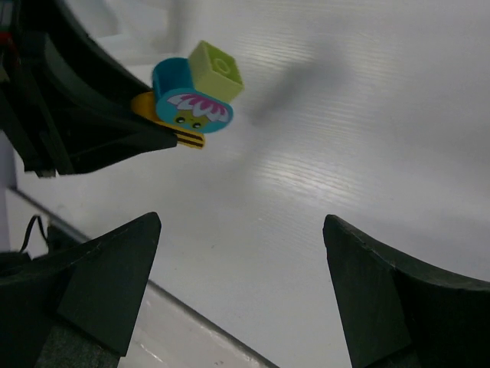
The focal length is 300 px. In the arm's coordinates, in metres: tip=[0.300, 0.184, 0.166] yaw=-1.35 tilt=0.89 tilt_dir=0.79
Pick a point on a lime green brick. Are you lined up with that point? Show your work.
Lime green brick: at (215, 72)
Where the gripper would land if lowered vertically: (337, 180)
Gap right in the image ≈ -0.046 m
Gap up in the image ≈ 0.081 m
Image right, in the arm's axes = (cos(yaw), sin(yaw)) = (cos(-1.35), sin(-1.35)) = (0.219, -0.976)
Image up, in the arm's axes = (-sin(yaw), cos(yaw)) = (0.976, 0.219)
Move = gap right × image right + gap up × image up = -0.046 × (0.219, -0.976) + 0.081 × (0.976, 0.219) = (0.069, 0.063) m
New position = tip + move = (0.300, 0.184) + (0.069, 0.063) = (0.369, 0.247) m
Length of the move = √(0.069² + 0.063²) = 0.093 m
Lined up (within 0.02 m)? 0.093 ≥ 0.02, so no
